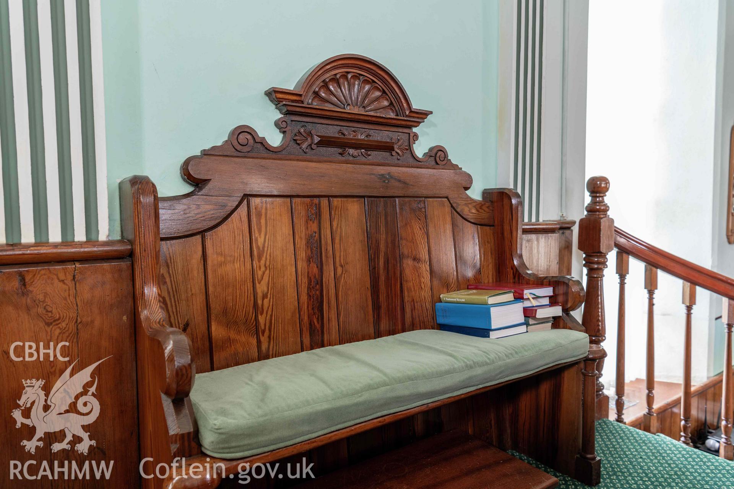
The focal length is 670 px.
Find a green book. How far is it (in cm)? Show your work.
Pixel: (478, 297)
Opposite edges: (441, 297), (513, 296)
Size in the image = √((513 − 441)² + (297 − 296)²) = 72 px
True size ≈ 18.9 cm
Depth = focal length × true size / size in the image = 670 × 18.9 / 72 = 175.9 cm
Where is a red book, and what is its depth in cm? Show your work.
Pixel: (517, 289)
Opposite edges: (469, 284), (552, 292)
Size in the image = √((552 − 469)² + (292 − 284)²) = 83 px
True size ≈ 22.8 cm
Depth = focal length × true size / size in the image = 670 × 22.8 / 83 = 184.0 cm
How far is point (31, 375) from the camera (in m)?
1.372
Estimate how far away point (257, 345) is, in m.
1.577
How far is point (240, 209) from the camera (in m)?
1.571
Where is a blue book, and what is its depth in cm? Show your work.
Pixel: (481, 314)
Opposite edges: (436, 315), (523, 315)
Size in the image = 523 − 436 = 87 px
True size ≈ 22.4 cm
Depth = focal length × true size / size in the image = 670 × 22.4 / 87 = 172.5 cm
